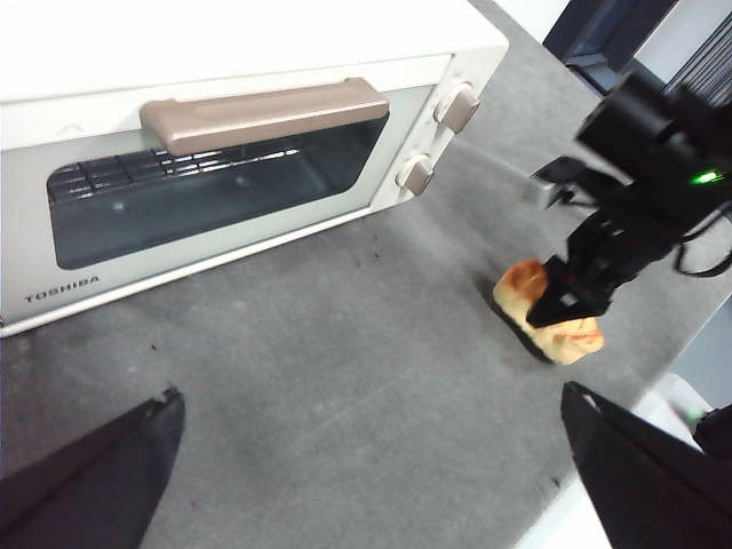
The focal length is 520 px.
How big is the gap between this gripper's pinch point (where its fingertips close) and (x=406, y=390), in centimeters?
31.0

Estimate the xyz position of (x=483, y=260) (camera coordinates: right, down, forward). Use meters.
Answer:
(0.116, -0.016, 0.556)

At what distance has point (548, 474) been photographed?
0.43 m

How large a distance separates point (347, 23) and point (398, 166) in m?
0.15

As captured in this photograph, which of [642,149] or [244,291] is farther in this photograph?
[244,291]

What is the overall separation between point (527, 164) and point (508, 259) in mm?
196

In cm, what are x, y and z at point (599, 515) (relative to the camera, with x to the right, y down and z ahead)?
(4.5, 4.8, 10.4)

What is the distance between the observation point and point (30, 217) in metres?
0.25

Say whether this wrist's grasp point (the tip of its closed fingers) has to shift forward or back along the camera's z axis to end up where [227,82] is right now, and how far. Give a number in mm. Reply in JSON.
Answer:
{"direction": "forward", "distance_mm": 129}

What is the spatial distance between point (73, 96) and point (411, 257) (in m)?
0.35

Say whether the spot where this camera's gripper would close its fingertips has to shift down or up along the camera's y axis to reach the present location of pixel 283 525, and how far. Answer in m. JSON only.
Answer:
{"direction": "down", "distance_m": 0.129}

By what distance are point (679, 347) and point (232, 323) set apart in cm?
50.6

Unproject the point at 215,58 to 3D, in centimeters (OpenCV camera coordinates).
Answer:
(-7.5, -10.2, 24.7)

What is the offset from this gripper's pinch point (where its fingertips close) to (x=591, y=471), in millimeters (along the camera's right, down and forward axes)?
(43, 10, -18)

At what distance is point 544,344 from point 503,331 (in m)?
0.04

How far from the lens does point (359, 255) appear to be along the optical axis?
1.610ft

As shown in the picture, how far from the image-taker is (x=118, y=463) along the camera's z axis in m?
0.10

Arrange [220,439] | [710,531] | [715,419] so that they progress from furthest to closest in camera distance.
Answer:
[715,419] → [220,439] → [710,531]

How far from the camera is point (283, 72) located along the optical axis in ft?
0.89

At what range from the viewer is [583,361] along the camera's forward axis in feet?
1.73

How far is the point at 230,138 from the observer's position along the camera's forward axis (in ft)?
0.80

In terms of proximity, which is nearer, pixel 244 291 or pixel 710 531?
pixel 710 531

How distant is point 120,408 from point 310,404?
0.413 ft

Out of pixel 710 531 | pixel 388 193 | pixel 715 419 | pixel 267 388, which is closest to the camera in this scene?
pixel 710 531

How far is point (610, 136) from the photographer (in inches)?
14.14

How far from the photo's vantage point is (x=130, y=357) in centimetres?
35.5

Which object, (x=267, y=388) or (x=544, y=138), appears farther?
(x=544, y=138)
